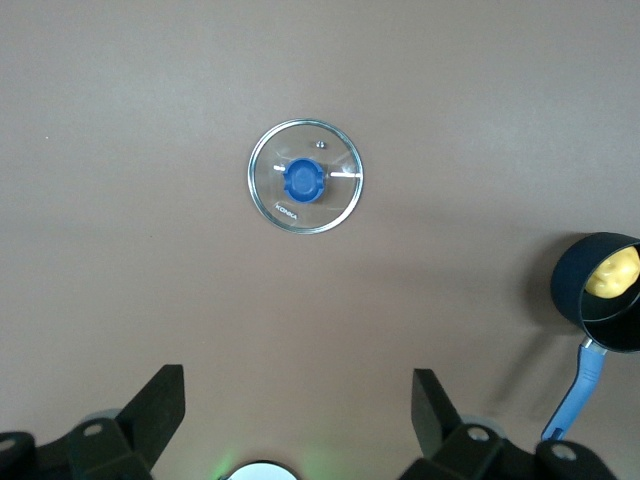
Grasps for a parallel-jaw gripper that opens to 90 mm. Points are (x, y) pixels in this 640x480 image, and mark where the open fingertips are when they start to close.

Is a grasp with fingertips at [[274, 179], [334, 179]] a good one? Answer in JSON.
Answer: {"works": true}

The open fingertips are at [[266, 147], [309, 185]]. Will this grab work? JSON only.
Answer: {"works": false, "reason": "finger_hits_object"}

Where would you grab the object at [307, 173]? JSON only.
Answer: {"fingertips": [[280, 164], [327, 196]]}

